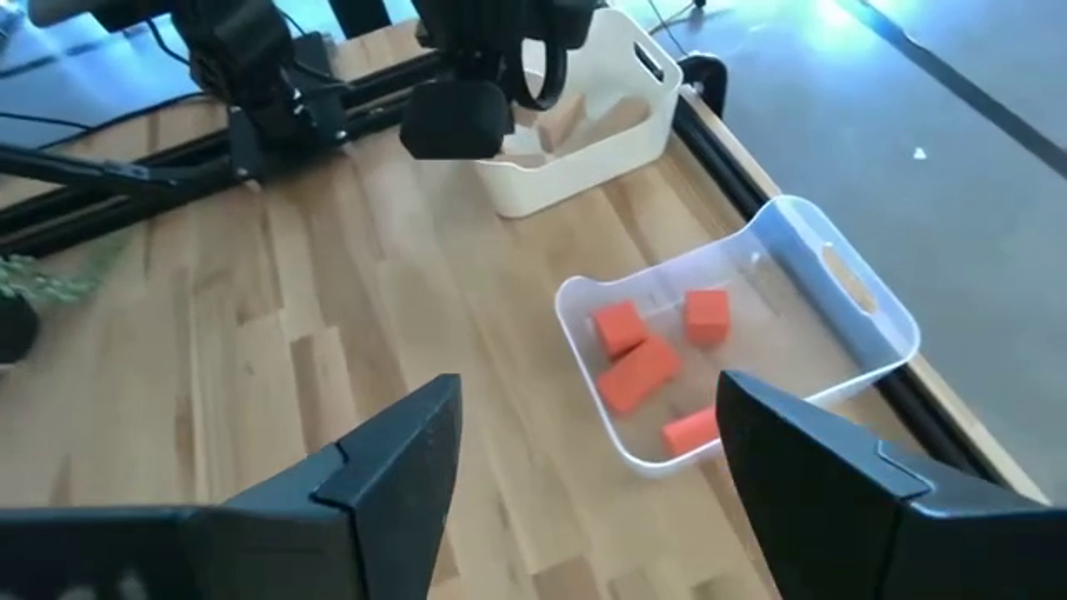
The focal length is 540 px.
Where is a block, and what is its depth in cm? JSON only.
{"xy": [651, 365], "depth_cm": 40.8}
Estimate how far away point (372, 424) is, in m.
0.081
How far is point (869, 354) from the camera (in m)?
0.383
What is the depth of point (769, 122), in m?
1.725
